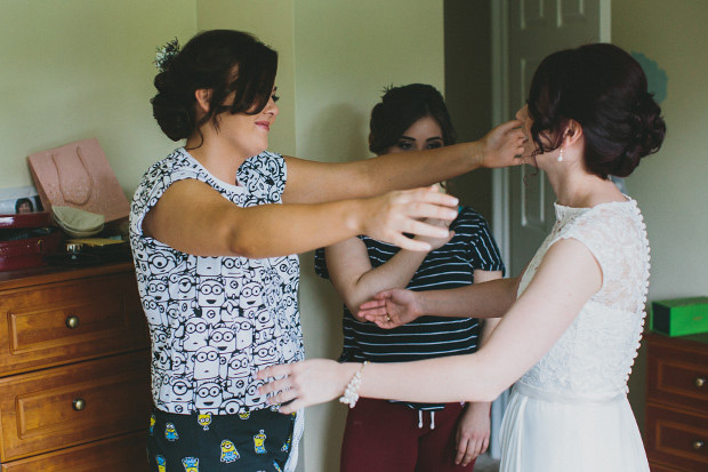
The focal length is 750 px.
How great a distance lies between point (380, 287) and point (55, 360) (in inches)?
40.0

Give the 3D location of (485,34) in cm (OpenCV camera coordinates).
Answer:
(75, -114, 425)

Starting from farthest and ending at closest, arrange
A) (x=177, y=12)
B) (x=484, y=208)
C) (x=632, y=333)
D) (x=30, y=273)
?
(x=484, y=208) → (x=177, y=12) → (x=30, y=273) → (x=632, y=333)

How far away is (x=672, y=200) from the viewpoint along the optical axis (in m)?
3.16

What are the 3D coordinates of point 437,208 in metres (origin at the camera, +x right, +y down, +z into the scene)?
(0.12, -0.04, 1.11)

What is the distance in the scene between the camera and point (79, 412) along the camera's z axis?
2.24 meters

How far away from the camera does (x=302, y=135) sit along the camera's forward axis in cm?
232

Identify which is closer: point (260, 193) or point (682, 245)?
point (260, 193)

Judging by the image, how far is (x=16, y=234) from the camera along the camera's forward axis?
2299 mm

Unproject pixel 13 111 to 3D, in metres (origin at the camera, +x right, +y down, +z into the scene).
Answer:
(-1.16, -0.42, 2.54)

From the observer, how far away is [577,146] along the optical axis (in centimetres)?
147

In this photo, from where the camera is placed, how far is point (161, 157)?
2.88 meters

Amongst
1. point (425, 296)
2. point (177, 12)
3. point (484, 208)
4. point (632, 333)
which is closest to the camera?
point (632, 333)

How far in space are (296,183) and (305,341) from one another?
689 millimetres

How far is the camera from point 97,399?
2275 millimetres

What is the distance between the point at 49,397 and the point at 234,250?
4.08 ft

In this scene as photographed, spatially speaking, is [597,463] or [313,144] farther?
[313,144]

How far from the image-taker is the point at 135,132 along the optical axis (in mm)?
2822

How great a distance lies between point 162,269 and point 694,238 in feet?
7.82

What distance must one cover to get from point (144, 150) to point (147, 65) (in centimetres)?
32

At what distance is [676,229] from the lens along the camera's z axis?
10.3ft

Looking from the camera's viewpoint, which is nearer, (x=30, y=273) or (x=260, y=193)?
(x=260, y=193)

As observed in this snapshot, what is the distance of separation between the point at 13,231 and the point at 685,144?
2.58 metres
